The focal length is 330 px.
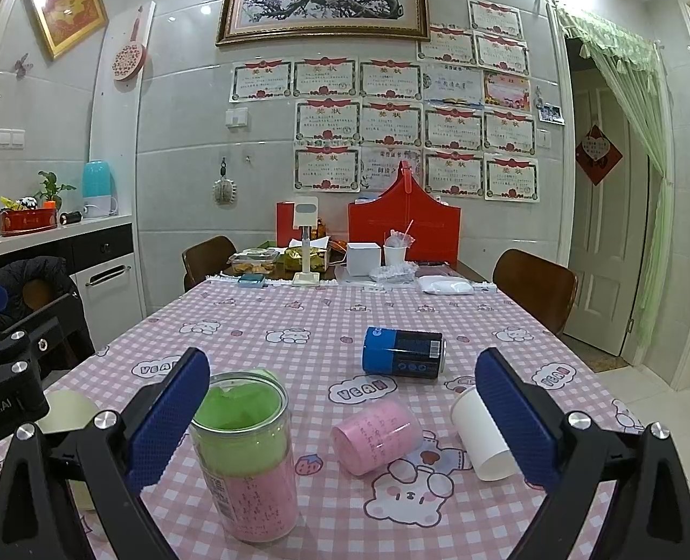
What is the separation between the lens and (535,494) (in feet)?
0.754

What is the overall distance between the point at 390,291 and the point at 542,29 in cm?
153.0

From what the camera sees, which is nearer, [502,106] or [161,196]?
[502,106]

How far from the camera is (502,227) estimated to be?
135.1cm

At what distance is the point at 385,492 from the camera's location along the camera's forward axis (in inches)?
10.21

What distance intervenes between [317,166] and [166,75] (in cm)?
92.0

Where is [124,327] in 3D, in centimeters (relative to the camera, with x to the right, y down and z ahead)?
(-106.4, 25.0, 135.2)

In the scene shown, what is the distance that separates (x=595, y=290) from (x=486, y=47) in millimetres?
1755

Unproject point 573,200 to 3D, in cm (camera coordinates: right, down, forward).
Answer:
(110.2, -36.2, 129.6)

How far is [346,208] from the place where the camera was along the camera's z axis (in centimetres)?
136.5

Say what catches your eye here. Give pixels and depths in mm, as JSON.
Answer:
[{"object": "pink cup", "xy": [378, 437], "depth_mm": 273}, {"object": "white paper cup", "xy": [483, 440], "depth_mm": 263}, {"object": "pink checked cloth", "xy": [321, 316], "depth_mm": 688}, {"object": "dark blue can", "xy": [403, 354], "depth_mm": 435}]

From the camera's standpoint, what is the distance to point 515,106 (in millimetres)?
1202

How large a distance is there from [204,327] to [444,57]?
4.563ft

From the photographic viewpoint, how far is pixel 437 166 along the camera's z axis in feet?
4.263

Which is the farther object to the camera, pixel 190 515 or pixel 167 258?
pixel 167 258

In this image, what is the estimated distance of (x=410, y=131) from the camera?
4.154 feet

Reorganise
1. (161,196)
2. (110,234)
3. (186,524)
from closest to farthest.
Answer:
1. (186,524)
2. (110,234)
3. (161,196)

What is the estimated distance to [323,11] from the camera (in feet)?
3.656
